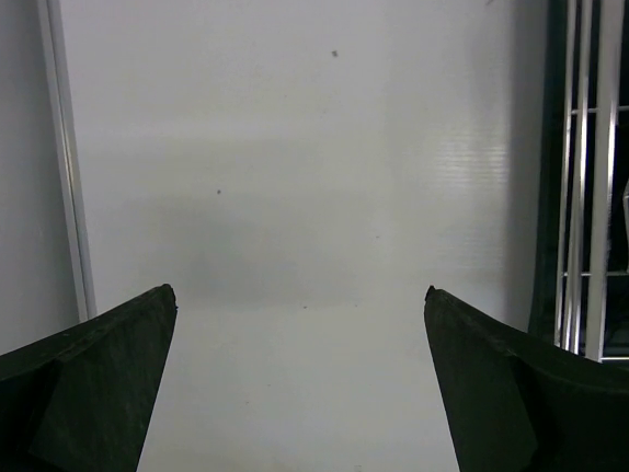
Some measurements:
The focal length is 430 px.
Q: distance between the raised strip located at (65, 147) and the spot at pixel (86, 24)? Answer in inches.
About 4.3 inches

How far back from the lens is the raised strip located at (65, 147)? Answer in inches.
About 15.9 inches

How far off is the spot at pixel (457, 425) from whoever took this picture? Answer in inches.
About 4.5 inches

